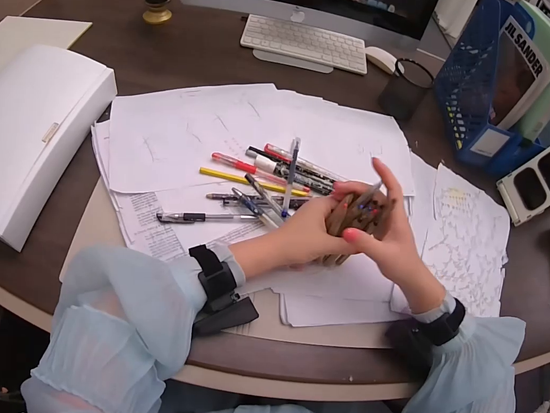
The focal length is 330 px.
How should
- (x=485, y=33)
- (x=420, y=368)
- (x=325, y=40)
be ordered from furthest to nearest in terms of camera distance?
(x=325, y=40) > (x=485, y=33) > (x=420, y=368)

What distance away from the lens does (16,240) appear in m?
0.323

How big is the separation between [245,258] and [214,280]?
4.1 centimetres

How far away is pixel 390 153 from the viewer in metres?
0.523

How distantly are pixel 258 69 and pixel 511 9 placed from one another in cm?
58.2

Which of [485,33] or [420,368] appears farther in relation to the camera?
[485,33]

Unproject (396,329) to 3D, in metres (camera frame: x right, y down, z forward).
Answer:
(0.152, 0.159, 0.371)

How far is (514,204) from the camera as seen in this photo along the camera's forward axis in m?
0.530

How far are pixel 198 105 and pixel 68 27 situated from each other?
38.4cm

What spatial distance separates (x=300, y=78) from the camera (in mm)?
604

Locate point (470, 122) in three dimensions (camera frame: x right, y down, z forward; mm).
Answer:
(393, -154, 551)

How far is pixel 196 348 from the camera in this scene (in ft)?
1.199

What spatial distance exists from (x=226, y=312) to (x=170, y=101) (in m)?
0.355

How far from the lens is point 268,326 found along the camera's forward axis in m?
0.379

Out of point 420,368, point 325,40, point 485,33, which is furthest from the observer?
point 325,40

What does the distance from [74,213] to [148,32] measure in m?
0.450

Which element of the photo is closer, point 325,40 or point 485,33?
point 485,33

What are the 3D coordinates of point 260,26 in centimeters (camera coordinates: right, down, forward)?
(-3.2, -39.3, 63.8)

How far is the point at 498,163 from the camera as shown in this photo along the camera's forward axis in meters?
0.554

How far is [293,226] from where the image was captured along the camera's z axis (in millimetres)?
357

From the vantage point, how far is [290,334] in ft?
1.241

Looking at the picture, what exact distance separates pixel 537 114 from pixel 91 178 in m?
0.777
